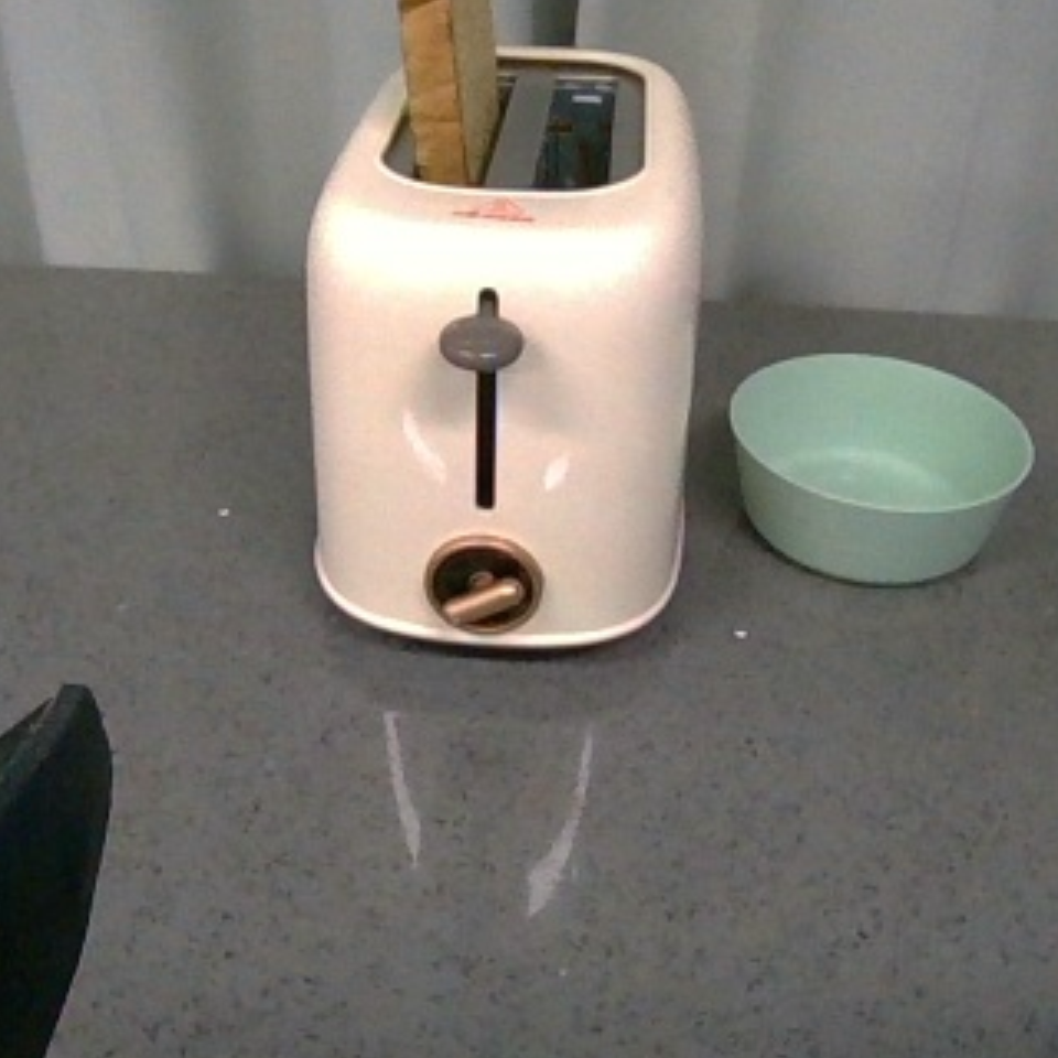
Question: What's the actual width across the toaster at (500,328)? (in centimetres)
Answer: 12.2 centimetres

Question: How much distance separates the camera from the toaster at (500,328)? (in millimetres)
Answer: 380 millimetres

